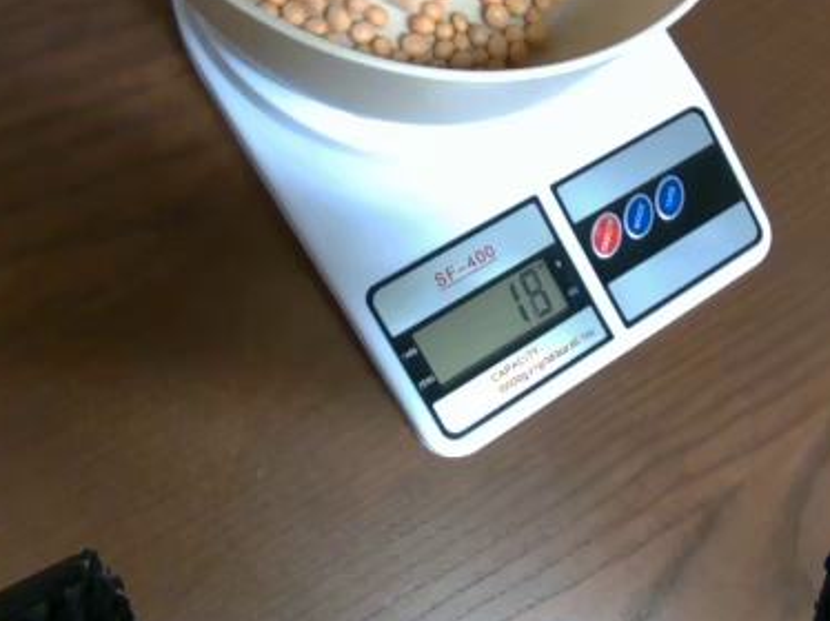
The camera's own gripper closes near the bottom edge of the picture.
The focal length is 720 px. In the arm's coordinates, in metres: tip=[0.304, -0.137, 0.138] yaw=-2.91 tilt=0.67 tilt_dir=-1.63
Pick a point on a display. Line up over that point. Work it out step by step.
Display: at (493, 320)
Going straight down, the gripper lands at: (375, 533)
Offset right in the picture ≈ 0.035 m
Offset up in the picture ≈ 0.069 m
Picture right, in the arm's axes = (cos(yaw), sin(yaw)) = (cos(-2.91), sin(-2.91)) = (-0.973, -0.230)
Picture up, in the arm's axes = (-sin(yaw), cos(yaw)) = (0.230, -0.973)
Move = offset right × picture right + offset up × picture up = 0.035 × (-0.973, -0.230) + 0.069 × (0.230, -0.973) = (-0.018, -0.075) m
Goal = tip + move = (0.304, -0.137) + (-0.018, -0.075) = (0.286, -0.212) m
Length of the move = √((-0.018)² + (-0.075)²) = 0.077 m
Lined up already (within 0.02 m)? 0.077 ≥ 0.02, so no
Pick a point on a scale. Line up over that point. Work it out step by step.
Scale: at (522, 233)
Going straight down, the gripper lands at: (375, 533)
Offset right in the picture ≈ 0.044 m
Offset up in the picture ≈ 0.098 m
Picture right, in the arm's axes = (cos(yaw), sin(yaw)) = (cos(-2.91), sin(-2.91)) = (-0.973, -0.230)
Picture up, in the arm's axes = (-sin(yaw), cos(yaw)) = (0.230, -0.973)
Move = offset right × picture right + offset up × picture up = 0.044 × (-0.973, -0.230) + 0.098 × (0.230, -0.973) = (-0.020, -0.105) m
Goal = tip + move = (0.304, -0.137) + (-0.020, -0.105) = (0.284, -0.242) m
Length of the move = √((-0.020)² + (-0.105)²) = 0.107 m
Lined up already (within 0.02 m)? 0.107 ≥ 0.02, so no
